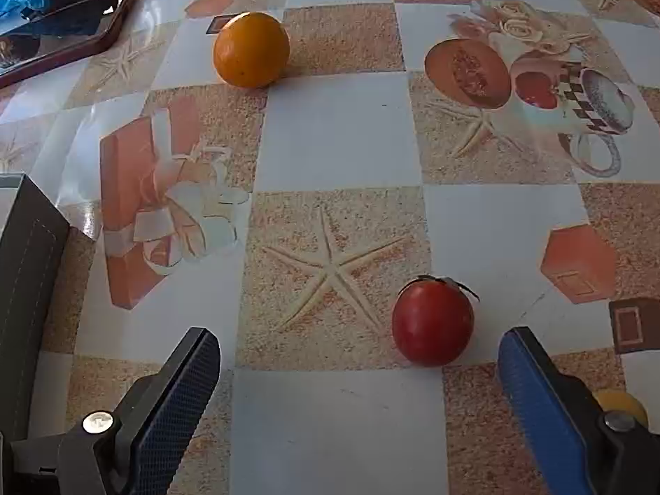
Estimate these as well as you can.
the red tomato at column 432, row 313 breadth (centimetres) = 2.2
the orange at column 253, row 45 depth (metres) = 0.165
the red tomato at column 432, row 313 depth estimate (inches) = 4.3
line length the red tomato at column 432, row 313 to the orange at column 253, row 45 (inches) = 5.0
